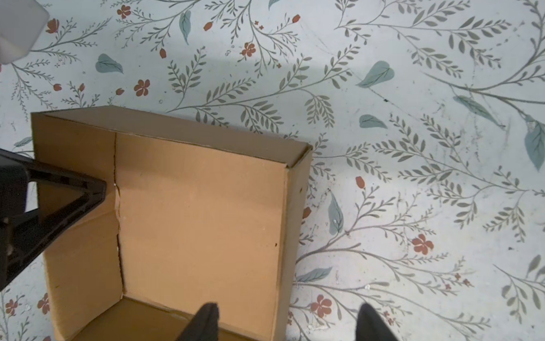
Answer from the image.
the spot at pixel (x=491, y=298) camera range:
7.6in
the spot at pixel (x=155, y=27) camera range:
10.7in
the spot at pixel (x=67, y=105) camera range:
11.1in
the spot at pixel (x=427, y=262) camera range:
8.0in
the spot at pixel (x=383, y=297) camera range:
8.2in
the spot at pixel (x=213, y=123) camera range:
9.9in
